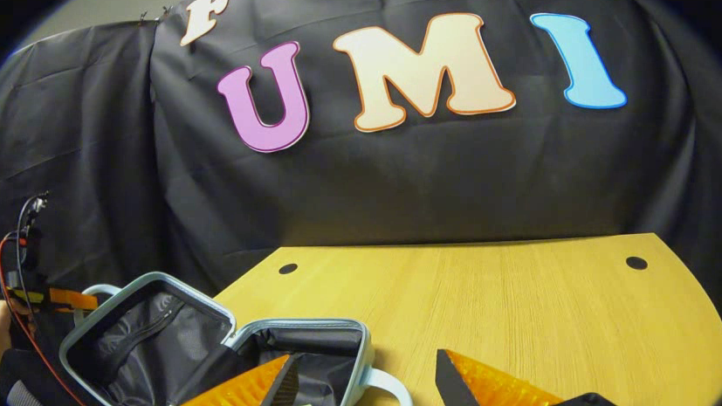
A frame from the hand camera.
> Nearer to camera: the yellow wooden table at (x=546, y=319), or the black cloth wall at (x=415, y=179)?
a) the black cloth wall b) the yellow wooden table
b)
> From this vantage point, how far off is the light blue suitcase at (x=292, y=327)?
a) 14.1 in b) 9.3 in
a)
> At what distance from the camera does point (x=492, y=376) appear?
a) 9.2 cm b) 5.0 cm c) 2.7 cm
a)
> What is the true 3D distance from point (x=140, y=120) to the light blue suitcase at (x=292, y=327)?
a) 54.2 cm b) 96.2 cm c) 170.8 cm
b)
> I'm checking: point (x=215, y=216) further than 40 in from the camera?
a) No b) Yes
a)
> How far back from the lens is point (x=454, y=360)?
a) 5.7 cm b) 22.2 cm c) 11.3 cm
c)
